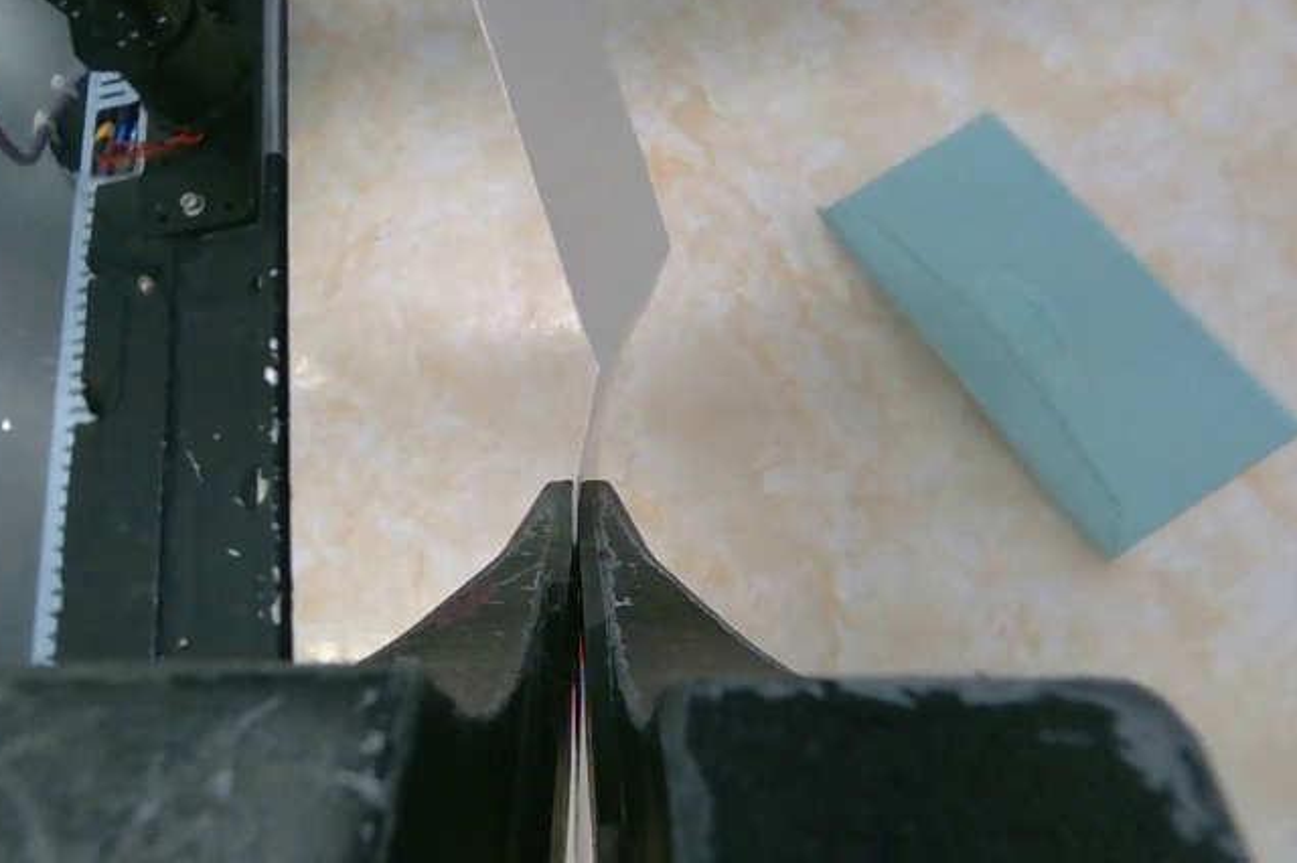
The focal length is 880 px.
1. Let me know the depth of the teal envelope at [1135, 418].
41.3 centimetres
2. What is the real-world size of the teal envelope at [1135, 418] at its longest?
21.9 centimetres
